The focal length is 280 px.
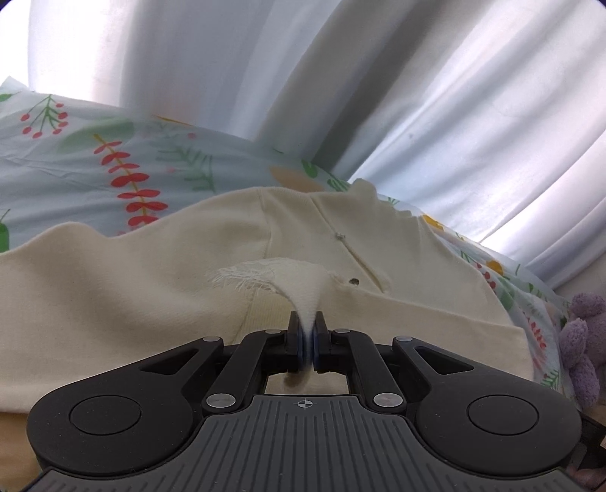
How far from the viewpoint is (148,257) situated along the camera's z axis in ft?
0.58

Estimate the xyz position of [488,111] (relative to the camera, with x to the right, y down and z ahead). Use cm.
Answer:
(24.5, -18.7, 28.7)

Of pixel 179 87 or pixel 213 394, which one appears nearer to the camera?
pixel 213 394

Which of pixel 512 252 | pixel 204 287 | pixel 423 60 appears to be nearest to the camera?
pixel 204 287

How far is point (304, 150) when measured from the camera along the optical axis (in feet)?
1.13

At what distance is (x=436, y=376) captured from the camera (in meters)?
0.07

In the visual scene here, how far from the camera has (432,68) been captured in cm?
25.6

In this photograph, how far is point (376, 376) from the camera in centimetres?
7.1

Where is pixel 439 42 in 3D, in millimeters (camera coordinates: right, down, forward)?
(152, -234, 228)

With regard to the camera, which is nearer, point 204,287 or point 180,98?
point 204,287

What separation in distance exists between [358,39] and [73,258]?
0.30 m

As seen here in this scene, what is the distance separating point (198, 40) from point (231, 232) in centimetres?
21.0

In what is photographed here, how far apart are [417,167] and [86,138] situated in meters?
0.41

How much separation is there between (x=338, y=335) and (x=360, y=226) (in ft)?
0.65

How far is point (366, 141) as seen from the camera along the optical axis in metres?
0.34

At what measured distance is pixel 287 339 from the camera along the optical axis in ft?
0.34

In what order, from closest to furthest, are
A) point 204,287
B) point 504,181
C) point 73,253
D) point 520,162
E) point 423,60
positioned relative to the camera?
1. point 73,253
2. point 204,287
3. point 423,60
4. point 520,162
5. point 504,181

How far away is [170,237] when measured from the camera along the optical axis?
0.624 ft

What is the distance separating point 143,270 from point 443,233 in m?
0.43

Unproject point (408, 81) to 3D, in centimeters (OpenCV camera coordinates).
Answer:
(12.1, -19.8, 27.3)

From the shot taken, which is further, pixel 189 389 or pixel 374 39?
pixel 374 39

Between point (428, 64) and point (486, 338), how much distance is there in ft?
1.08

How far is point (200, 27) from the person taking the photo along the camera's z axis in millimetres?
206
